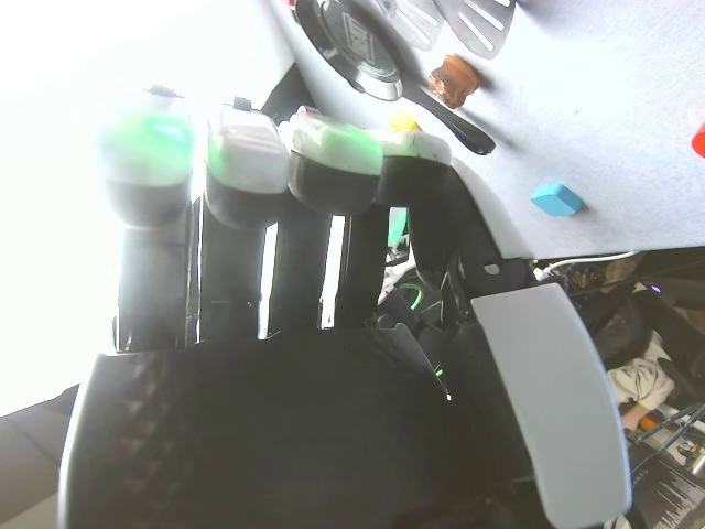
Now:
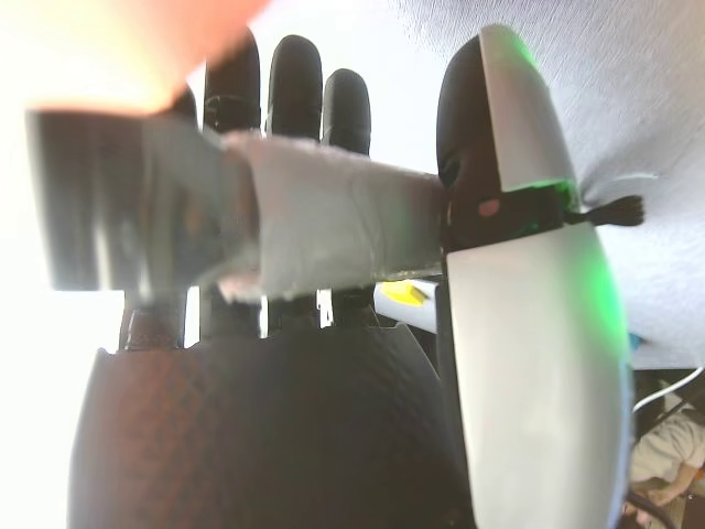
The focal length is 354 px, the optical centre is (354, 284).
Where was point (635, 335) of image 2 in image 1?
[577, 199]
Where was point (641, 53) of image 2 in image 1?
out of view
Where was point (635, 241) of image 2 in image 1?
[558, 56]
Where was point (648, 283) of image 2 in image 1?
[576, 117]
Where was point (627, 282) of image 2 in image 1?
[561, 116]
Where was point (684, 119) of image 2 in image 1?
out of view
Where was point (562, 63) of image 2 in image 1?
out of view
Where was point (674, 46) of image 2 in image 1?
out of view
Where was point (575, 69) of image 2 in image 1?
out of view
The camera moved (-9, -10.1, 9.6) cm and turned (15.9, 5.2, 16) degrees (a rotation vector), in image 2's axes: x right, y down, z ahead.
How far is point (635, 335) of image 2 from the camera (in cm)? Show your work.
Same point in image 1: (577, 199)
Lens distortion: too large to triangulate
Depth ~ 36.0 cm
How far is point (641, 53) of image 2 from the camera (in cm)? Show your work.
Same point in image 1: out of view, so can't triangulate
Depth ~ 11.3 cm
